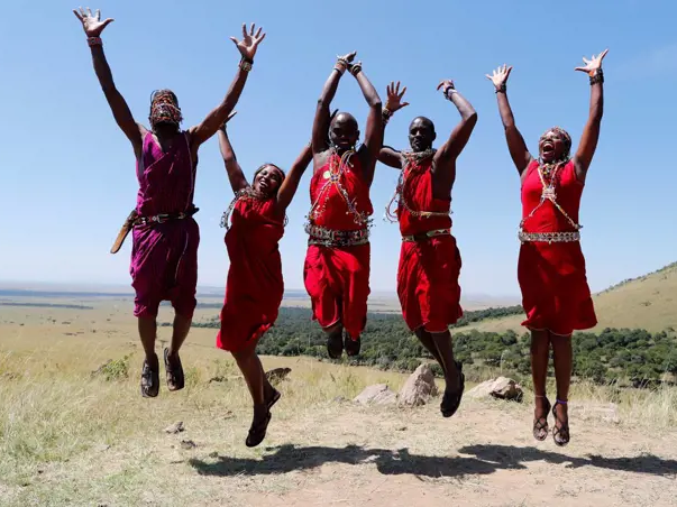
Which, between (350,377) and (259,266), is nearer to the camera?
(259,266)

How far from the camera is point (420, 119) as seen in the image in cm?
623

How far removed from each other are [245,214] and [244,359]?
53.4 inches

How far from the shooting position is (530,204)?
589 cm

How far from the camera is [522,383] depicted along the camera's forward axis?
14320 mm

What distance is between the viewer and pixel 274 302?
5.84 meters

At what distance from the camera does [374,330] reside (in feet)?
122

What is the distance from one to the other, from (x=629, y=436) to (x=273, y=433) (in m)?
4.18

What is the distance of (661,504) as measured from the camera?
494 centimetres

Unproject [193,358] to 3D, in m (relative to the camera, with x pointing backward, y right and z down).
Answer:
(-17.65, -4.12, 2.99)

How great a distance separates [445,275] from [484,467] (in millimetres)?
1891

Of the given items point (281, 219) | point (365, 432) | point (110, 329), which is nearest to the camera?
point (281, 219)

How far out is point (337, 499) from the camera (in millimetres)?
4971

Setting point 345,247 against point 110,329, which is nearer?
point 345,247

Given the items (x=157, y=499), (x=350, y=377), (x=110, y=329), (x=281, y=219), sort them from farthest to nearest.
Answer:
(x=110, y=329) > (x=350, y=377) > (x=281, y=219) > (x=157, y=499)

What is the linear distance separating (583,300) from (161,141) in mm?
4205

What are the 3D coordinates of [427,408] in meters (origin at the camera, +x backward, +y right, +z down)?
(-8.44, 1.22, 2.13)

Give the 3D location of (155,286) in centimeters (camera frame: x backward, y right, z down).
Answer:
(-569, -167, 30)

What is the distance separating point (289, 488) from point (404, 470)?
1123mm

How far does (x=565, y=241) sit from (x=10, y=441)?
19.1 ft

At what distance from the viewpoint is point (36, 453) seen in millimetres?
6193

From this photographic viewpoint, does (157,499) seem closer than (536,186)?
Yes

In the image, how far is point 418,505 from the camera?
15.8ft
